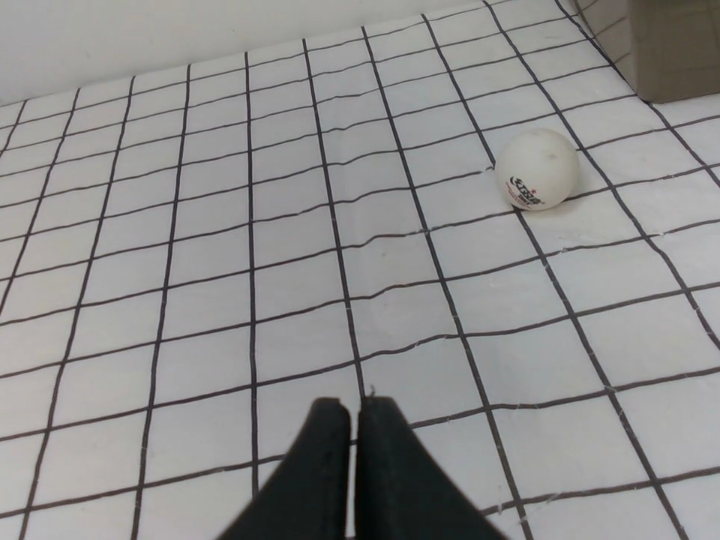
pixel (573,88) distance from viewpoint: 42 centimetres
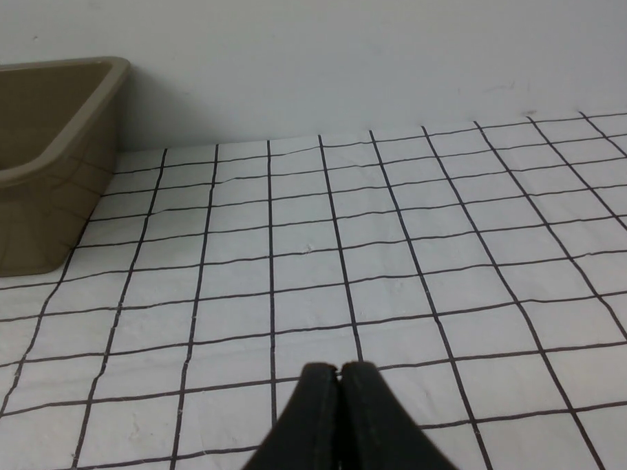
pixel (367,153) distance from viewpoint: 55 centimetres
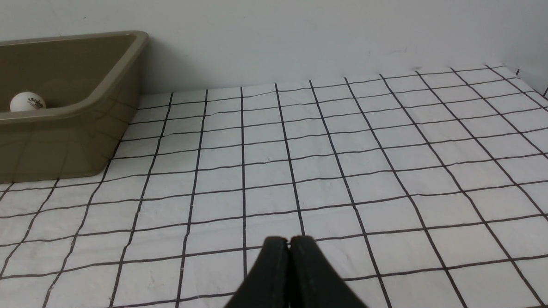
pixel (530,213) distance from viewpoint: 33 centimetres
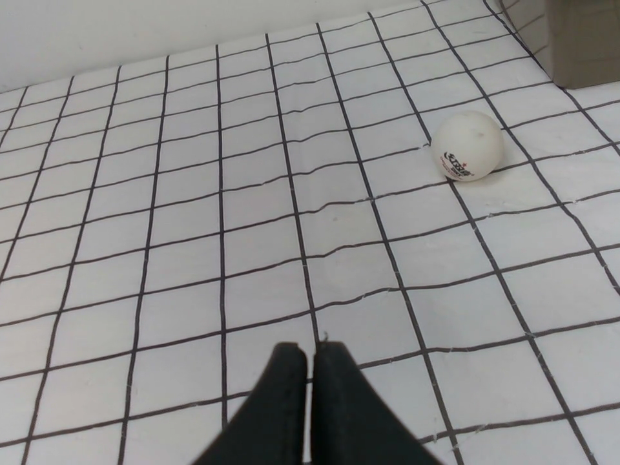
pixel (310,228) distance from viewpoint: 34 centimetres
